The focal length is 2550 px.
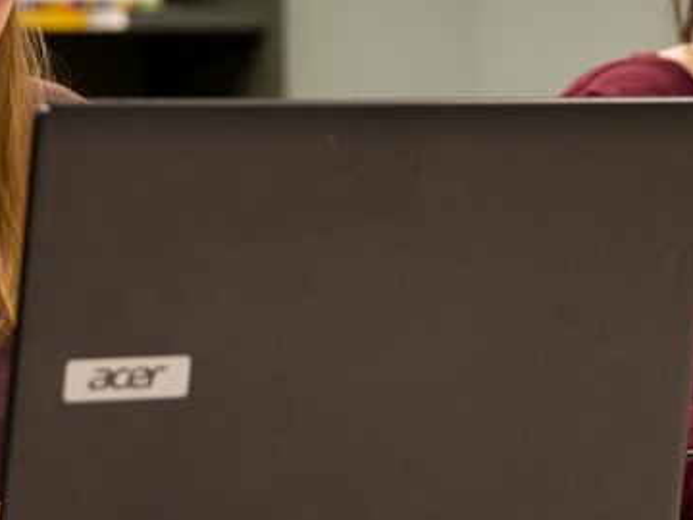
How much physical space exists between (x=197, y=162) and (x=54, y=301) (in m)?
0.09

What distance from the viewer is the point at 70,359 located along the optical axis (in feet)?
3.45

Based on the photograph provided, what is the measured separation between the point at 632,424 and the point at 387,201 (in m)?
0.20

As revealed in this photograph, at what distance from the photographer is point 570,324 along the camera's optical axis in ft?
3.96

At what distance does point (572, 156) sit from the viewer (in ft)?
3.89

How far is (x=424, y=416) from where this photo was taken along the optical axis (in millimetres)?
1168

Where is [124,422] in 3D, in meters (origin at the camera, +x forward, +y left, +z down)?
(1.07, 0.09, 0.07)

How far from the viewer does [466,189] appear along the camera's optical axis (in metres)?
1.15

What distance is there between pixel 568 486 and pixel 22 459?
301 mm

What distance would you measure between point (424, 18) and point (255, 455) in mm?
3243

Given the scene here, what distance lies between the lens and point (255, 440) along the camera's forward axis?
1114mm

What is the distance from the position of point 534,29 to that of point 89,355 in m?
3.27

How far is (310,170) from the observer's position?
1.10m

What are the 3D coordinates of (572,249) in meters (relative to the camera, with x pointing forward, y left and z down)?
(1.20, -0.10, -0.01)

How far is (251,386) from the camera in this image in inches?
43.6

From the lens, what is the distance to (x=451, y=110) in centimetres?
114

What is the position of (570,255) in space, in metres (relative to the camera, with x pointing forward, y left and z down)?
(1.20, -0.10, 0.00)
